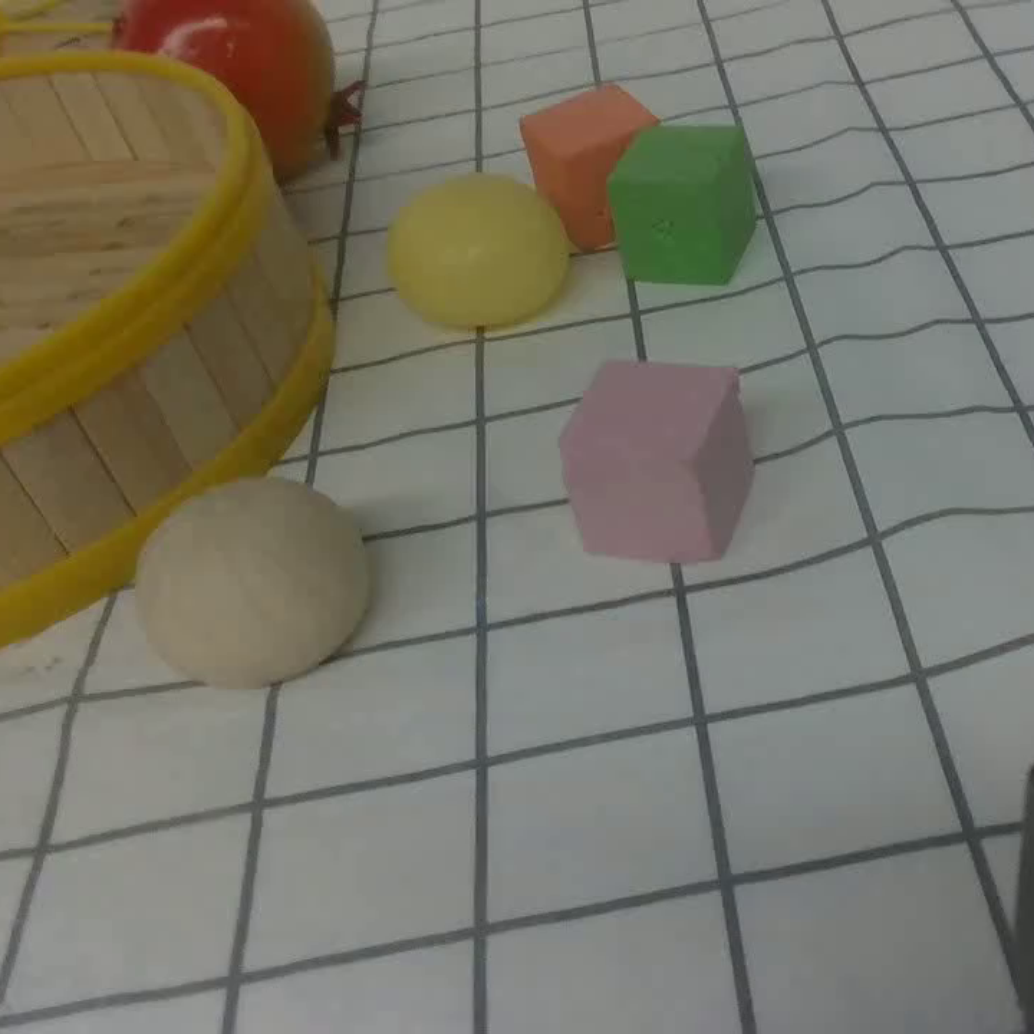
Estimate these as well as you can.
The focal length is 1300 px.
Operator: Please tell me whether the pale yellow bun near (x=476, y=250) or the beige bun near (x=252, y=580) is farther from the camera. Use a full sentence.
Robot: Of the pale yellow bun near (x=476, y=250) and the beige bun near (x=252, y=580), the more remote from the camera is the pale yellow bun.
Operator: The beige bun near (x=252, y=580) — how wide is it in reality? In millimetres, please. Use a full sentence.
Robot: The beige bun near (x=252, y=580) is approximately 54 mm in width.
